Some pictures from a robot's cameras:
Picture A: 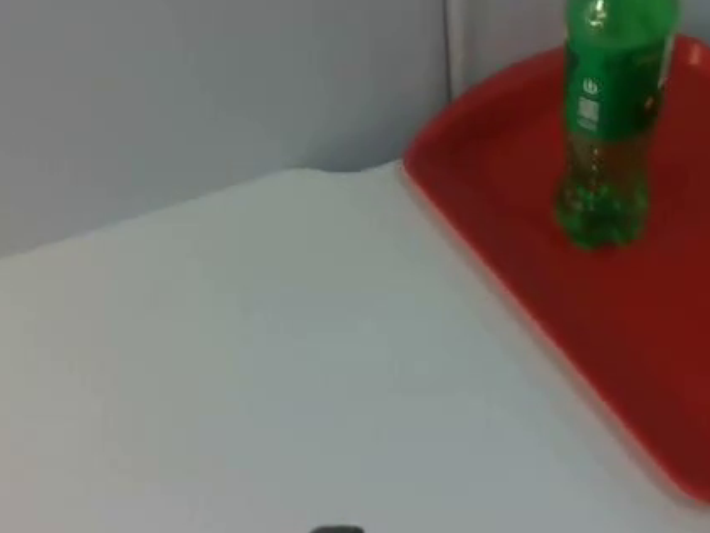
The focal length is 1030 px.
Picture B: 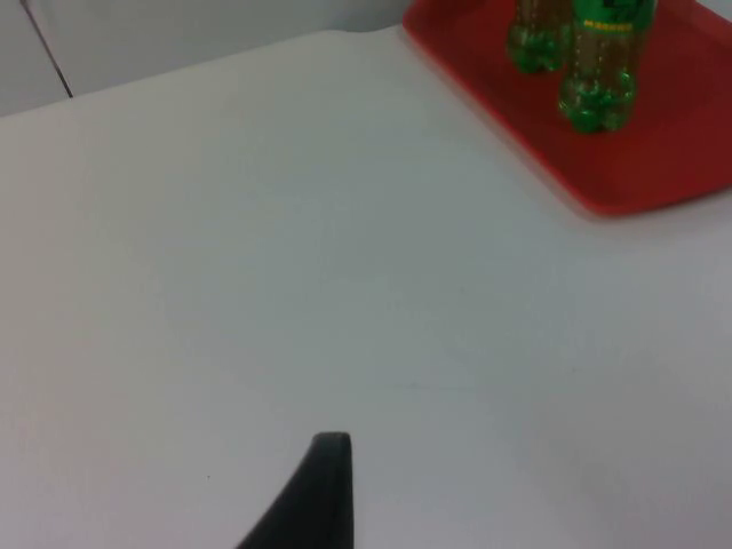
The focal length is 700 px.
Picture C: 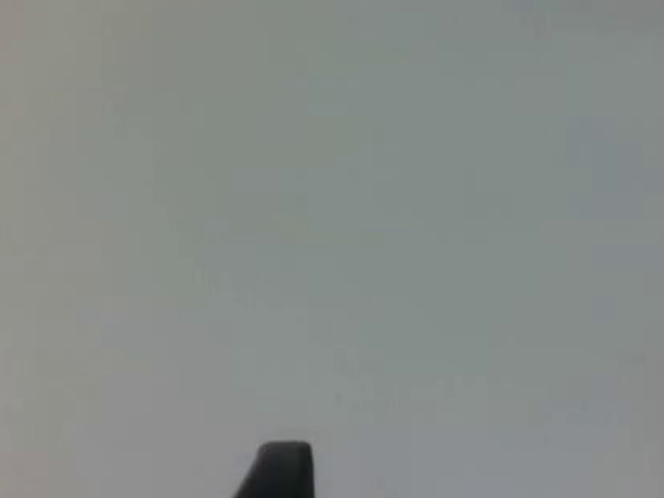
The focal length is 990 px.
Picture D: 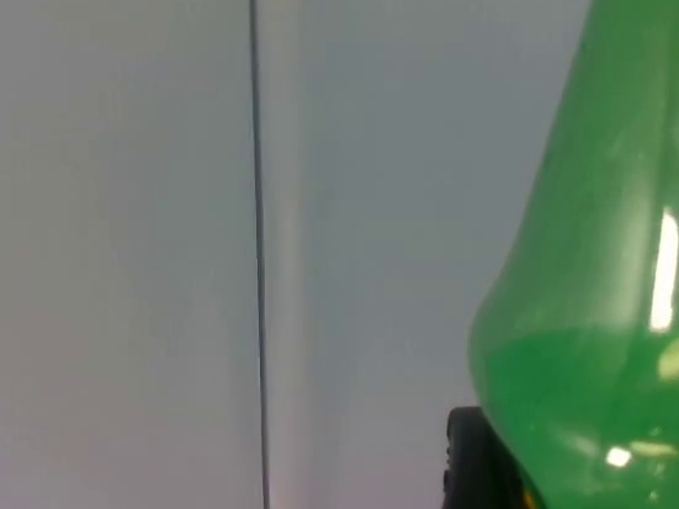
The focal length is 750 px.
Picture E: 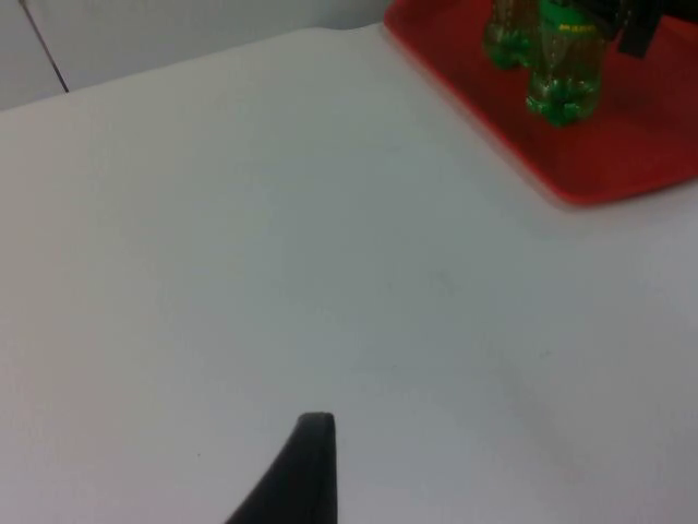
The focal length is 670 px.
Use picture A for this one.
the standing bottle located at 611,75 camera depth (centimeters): 55.5
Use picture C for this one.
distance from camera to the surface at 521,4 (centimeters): 61.5
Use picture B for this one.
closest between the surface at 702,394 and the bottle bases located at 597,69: surface at 702,394
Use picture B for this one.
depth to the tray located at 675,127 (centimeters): 58.8
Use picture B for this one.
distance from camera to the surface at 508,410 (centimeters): 43.6
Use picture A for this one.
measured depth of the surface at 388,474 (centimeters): 55.9
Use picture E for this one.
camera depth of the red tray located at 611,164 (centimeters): 55.7
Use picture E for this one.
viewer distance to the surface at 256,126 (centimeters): 63.9
